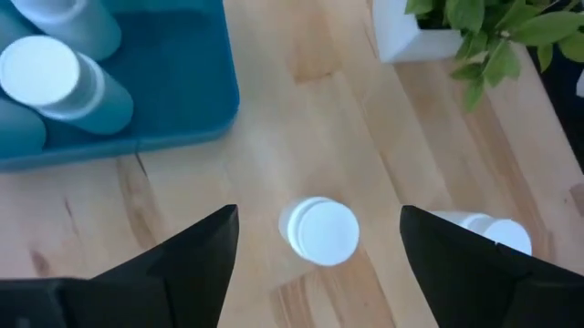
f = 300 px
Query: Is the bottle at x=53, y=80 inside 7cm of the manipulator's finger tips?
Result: nope
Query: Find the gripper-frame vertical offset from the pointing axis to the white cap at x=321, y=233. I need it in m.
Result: 0.04m down
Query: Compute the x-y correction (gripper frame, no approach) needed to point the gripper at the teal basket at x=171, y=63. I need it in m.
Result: 0.11m left, 0.05m up
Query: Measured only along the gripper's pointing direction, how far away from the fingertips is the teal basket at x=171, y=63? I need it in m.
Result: 0.14m
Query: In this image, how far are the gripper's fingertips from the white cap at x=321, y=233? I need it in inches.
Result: 2in
